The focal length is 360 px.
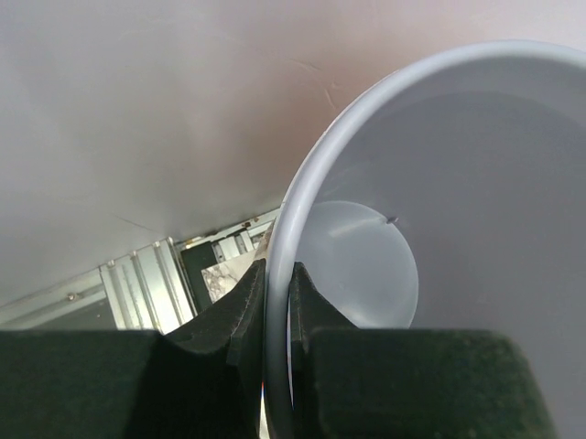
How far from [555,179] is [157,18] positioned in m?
0.230

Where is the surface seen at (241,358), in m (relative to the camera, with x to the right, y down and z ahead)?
(-0.011, 0.028, 0.074)

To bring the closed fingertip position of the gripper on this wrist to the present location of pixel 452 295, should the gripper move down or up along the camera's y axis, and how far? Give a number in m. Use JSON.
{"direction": "down", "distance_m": 0.031}

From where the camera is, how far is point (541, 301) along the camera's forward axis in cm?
22.0

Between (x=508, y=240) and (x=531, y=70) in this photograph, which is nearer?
(x=531, y=70)

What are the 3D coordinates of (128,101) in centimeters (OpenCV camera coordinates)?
(-9.4, -6.9, 19.9)

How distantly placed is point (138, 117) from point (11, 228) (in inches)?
6.05

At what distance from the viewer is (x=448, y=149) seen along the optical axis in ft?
0.702

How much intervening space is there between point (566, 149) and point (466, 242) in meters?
0.078

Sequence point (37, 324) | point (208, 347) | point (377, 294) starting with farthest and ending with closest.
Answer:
1. point (37, 324)
2. point (377, 294)
3. point (208, 347)

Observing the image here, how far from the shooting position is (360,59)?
0.249 meters

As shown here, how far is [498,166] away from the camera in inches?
8.52

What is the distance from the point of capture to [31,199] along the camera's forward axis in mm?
249

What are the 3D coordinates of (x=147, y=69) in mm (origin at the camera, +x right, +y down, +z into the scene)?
(-77, -80, 184)

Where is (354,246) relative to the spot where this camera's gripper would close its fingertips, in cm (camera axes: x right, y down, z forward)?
(4.7, -0.3, 9.8)

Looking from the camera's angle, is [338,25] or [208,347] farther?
[338,25]

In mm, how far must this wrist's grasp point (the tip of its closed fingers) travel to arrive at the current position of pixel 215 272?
306

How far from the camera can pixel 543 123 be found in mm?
194

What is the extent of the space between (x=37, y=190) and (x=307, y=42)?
0.204 meters

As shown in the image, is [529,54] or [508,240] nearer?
[529,54]

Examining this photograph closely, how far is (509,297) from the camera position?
229 mm

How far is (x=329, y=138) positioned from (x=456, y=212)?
5.41 inches

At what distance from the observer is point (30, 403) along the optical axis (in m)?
0.030

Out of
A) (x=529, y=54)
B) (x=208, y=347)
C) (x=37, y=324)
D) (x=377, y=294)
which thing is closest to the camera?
(x=208, y=347)

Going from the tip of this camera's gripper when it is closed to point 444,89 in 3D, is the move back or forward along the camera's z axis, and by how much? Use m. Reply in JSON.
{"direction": "forward", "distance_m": 0.025}

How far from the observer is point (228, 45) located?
7.48 inches

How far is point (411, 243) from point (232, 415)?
0.214 m
